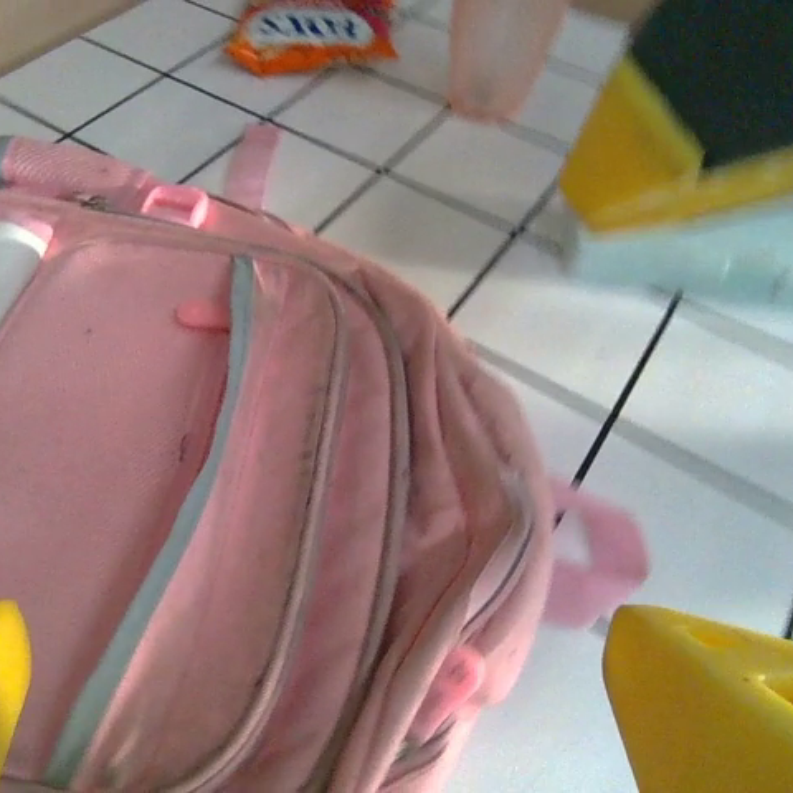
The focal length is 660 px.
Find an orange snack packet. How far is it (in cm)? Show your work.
Position in the image: (284, 37)
Edge pixels: (233, 37), (390, 37)
Span in the image = 390 - 233 = 157 px
Real span ≈ 12.0 cm
Depth = focal length * real span / span in the image = 660 * 12.0 / 157 = 50.4 cm
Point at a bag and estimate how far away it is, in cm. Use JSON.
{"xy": [86, 392], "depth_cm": 26.1}
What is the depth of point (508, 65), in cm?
43.6
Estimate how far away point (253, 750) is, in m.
0.183
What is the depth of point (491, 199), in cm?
42.5
